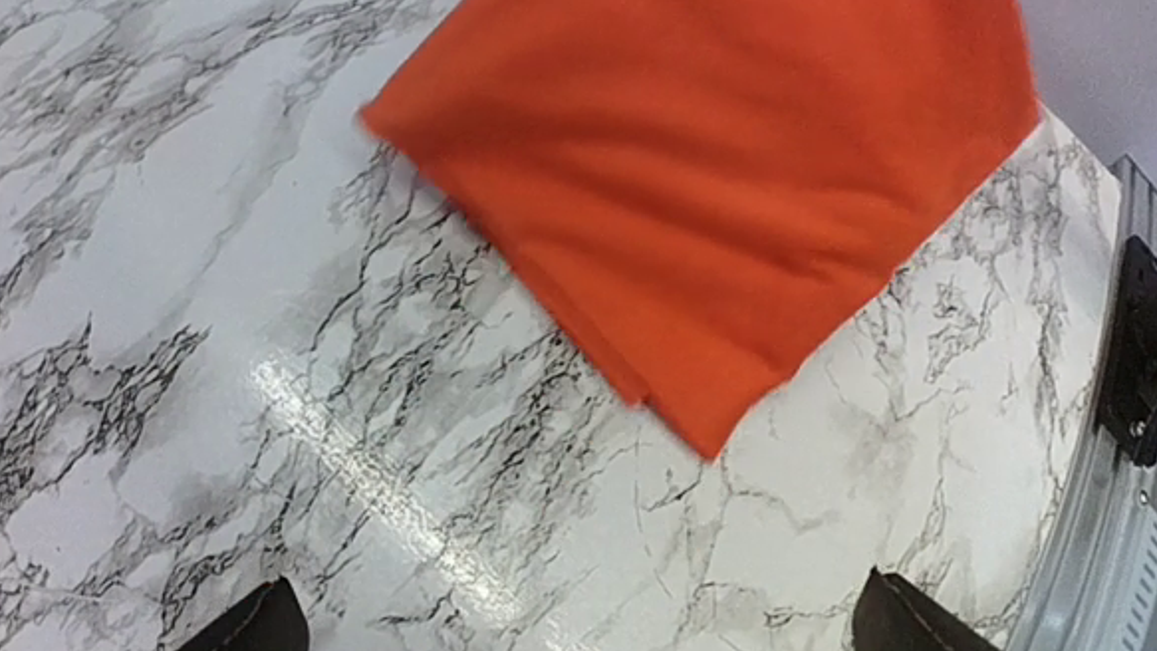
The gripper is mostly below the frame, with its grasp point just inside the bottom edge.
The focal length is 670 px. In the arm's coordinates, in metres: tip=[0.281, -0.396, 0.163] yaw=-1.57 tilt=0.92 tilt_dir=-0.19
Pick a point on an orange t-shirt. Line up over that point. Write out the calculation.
Orange t-shirt: pixel (721, 128)
Where the gripper would land: (483, 605)
Error right in the picture ≈ 0.070 m
Error up in the picture ≈ 0.159 m
Picture right, in the arm's axes = (cos(yaw), sin(yaw)) = (cos(-1.57), sin(-1.57)) = (0.001, -1.000)
Picture up, in the arm's axes = (-sin(yaw), cos(yaw)) = (1.000, 0.001)
Move = error right · picture right + error up · picture up = 0.070 · (0.001, -1.000) + 0.159 · (1.000, 0.001) = (0.159, -0.070) m
Goal = tip + move = (0.281, -0.396) + (0.159, -0.070) = (0.440, -0.466) m
Length of the move = √(0.159² + (-0.070)²) = 0.174 m
Lined up before moving (within 0.02 m)? 0.174 ≥ 0.02, so no
